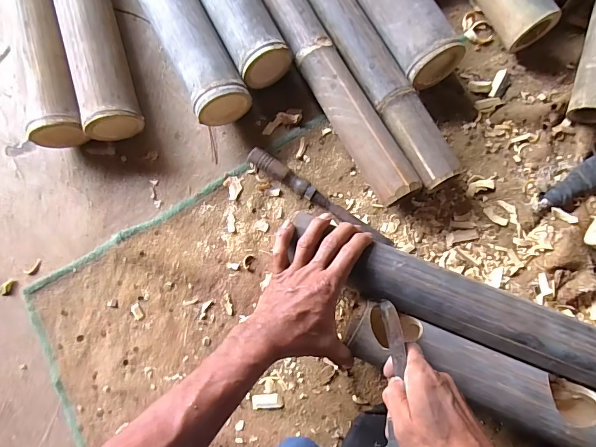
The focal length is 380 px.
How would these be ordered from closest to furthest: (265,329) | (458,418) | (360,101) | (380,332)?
(458,418)
(265,329)
(380,332)
(360,101)

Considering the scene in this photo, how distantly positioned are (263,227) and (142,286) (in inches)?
7.62

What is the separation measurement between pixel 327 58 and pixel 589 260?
44.3 cm

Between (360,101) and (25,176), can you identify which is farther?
(25,176)

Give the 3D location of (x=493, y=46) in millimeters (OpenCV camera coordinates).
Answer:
(294, -266, 544)

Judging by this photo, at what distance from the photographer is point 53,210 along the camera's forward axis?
59.9 centimetres

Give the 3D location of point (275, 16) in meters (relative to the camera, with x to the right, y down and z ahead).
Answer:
(-0.031, -0.300, 0.550)

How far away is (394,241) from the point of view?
0.524 m

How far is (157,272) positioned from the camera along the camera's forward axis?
0.553 metres

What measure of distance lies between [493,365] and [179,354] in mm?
408

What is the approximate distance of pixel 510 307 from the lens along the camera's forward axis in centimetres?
42.3

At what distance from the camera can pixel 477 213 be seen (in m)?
0.513

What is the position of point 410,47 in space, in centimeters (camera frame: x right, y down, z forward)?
(15.0, -23.2, 48.7)

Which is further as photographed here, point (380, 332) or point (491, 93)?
point (491, 93)

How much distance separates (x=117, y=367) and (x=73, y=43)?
456 mm

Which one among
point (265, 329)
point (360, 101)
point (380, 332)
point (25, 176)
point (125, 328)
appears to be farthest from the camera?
point (25, 176)

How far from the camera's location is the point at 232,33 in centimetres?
52.4

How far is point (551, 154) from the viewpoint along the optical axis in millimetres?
506

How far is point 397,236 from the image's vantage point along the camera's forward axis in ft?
1.720

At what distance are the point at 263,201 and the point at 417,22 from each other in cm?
31.7

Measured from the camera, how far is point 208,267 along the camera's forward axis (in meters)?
0.545

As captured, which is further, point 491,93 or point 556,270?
point 491,93

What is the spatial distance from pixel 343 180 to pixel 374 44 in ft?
0.629
